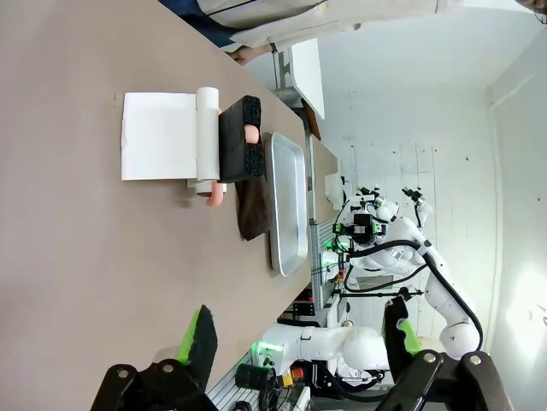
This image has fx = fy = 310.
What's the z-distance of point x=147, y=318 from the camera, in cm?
34.0 centimeters
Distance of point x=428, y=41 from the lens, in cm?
210.0 centimeters
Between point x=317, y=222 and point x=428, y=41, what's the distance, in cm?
179.0 centimeters
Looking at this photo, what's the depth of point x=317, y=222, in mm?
2132 millimeters
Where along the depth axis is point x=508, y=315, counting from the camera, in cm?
256.2 centimeters
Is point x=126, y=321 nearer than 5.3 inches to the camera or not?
Nope
